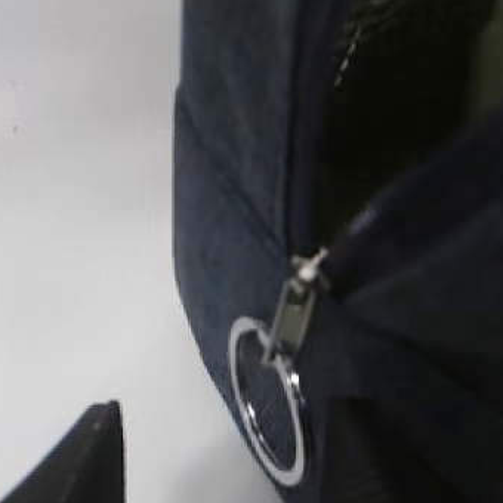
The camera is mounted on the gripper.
> Sideways and up-down adjustment to point the claw at the bag seen at (x=462, y=394) (centimetres)?
right: 3.3 cm; up: 2.0 cm
> Range to the bag seen at (x=462, y=394) (centimetres)?
10.1 cm
